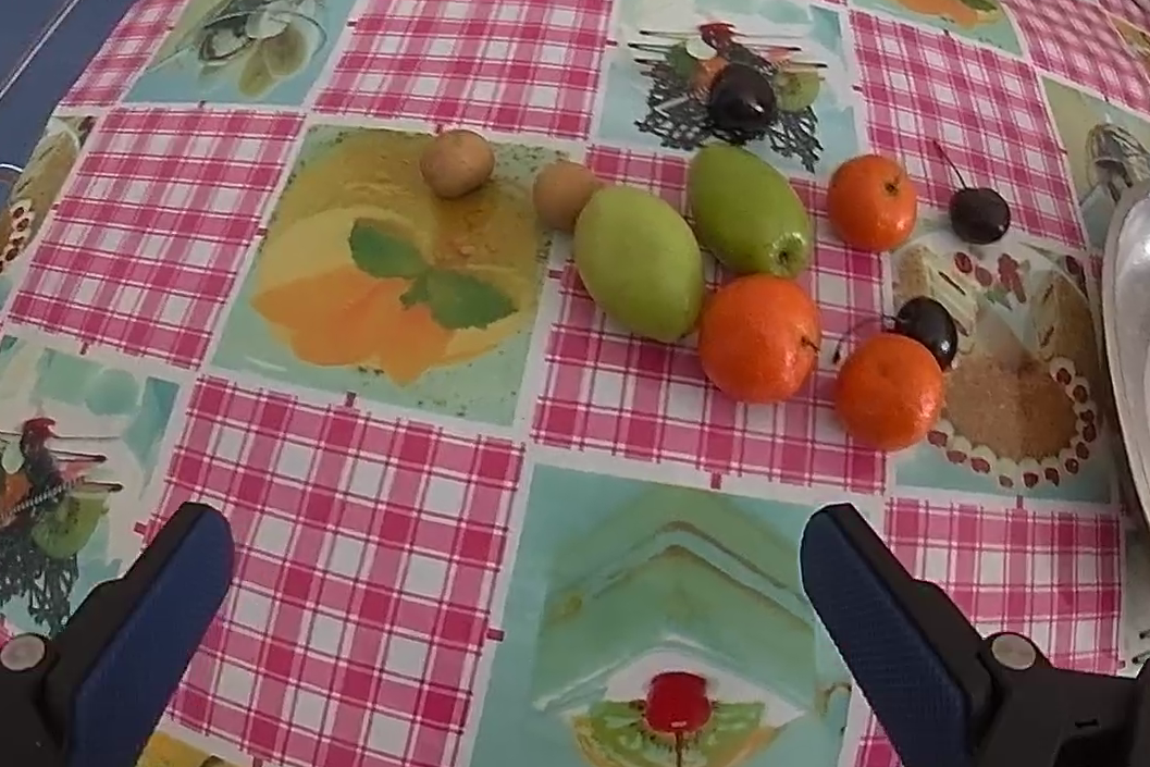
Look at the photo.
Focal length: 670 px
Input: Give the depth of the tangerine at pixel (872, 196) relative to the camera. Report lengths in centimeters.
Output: 21.4 centimeters
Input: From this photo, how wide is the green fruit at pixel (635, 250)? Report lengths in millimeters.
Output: 47 millimeters
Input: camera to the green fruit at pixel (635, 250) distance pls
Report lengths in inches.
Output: 8.0 inches
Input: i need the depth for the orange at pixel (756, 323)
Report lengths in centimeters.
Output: 19.0 centimeters
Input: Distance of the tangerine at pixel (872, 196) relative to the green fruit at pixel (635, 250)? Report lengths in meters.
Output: 0.095 meters
